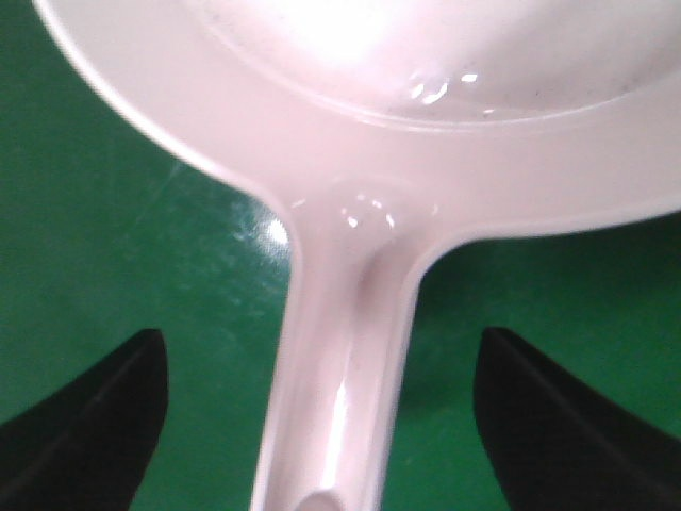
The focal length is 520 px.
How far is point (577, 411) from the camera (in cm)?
8.3
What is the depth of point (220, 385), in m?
0.232
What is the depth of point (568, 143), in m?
0.135
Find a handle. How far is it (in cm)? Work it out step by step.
Pixel: (355, 279)
Endpoints: (280, 345), (403, 365)
Size in the image = √((403 − 280)² + (365 − 345)²) = 125 px
Real size ≈ 2.9 cm
Distance = focal length × real size ÷ size in the image = 520 × 2.9 ÷ 125 = 12.1 cm
